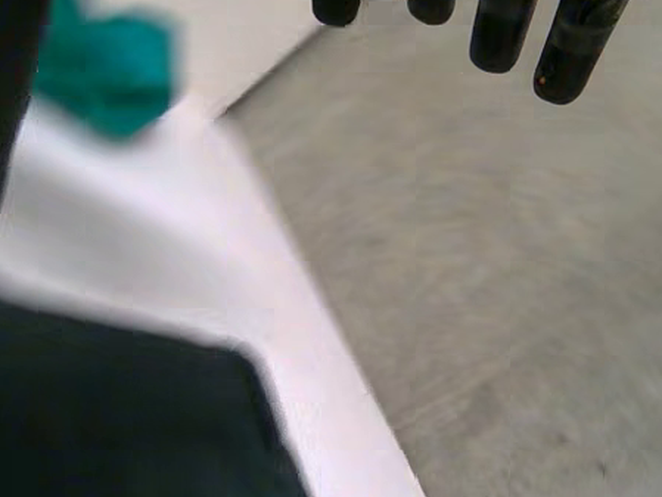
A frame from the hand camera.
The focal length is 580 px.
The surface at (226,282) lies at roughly 538 millimetres from the camera.
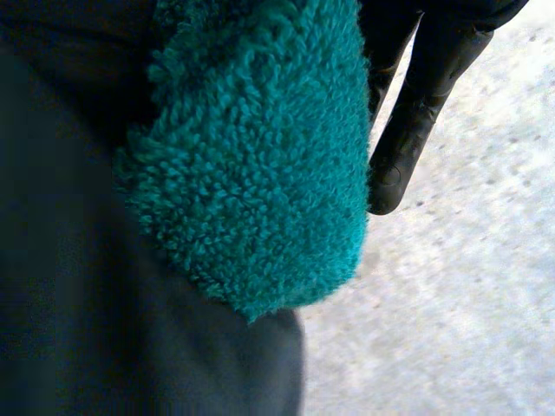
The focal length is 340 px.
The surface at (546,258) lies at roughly 496 millimetres from the camera.
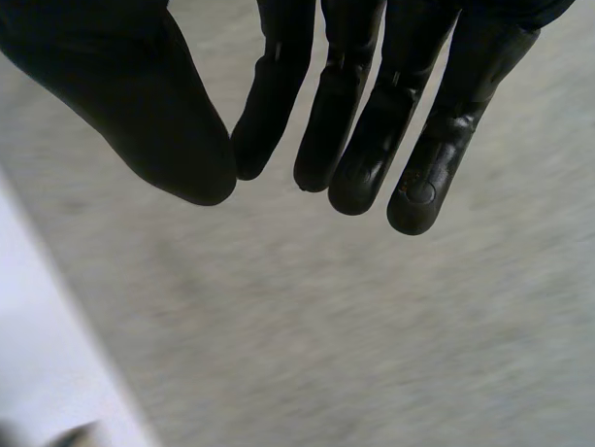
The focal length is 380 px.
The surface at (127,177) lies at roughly 557 millimetres from the camera.
